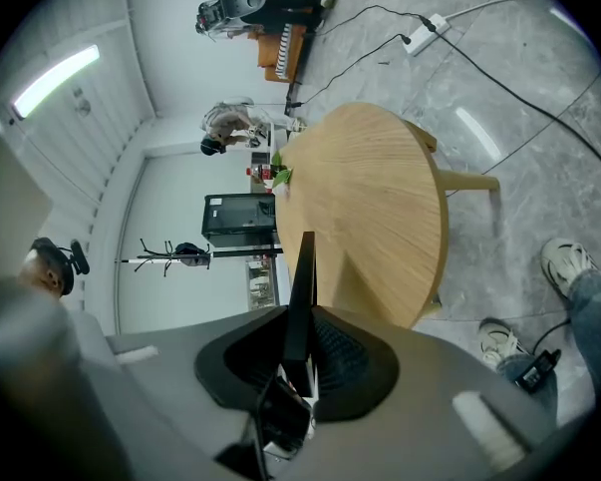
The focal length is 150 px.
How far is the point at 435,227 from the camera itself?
87 mm

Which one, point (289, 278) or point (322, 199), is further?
point (289, 278)

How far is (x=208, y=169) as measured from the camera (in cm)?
196.3

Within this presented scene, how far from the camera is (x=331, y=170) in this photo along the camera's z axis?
23.3 centimetres

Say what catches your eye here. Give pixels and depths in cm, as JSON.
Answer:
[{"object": "tabletop", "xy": [386, 203], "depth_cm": 13.3}]

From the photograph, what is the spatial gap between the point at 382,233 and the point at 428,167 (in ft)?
0.24

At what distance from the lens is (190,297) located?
1.48 metres

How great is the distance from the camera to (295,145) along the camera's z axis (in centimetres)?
44.6

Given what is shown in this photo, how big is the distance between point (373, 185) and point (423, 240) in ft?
0.26

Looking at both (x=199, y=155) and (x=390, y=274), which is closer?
(x=390, y=274)

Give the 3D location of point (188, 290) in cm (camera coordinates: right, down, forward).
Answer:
(-130.6, 60.1, 149.6)

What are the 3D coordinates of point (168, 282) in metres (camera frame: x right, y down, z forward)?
(-1.582, 0.525, 1.450)

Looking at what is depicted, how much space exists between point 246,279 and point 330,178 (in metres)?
1.72

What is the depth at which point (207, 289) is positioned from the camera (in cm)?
155.8

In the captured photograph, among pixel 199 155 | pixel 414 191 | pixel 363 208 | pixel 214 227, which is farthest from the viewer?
pixel 199 155

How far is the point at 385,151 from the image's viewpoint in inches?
4.82

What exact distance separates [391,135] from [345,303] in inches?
8.76

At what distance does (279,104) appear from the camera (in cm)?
225.2
